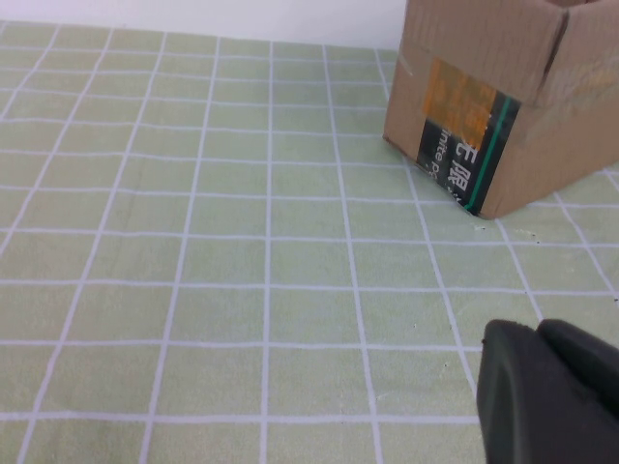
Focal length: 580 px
Operator: Find the distance between the cardboard box at pixel column 503, row 107 and the camera.
Robot: 35.4 centimetres
Operator: Which one is farther, camera-wise: pixel column 37, row 51 or pixel column 589, row 439?
Robot: pixel column 37, row 51
Operator: Estimate the distance from the camera to pixel column 402, row 443.
Robot: 26.9 centimetres
Operator: distance from pixel column 408, row 317 to the cardboard box at pixel column 503, row 107?
Robot: 14.0 centimetres
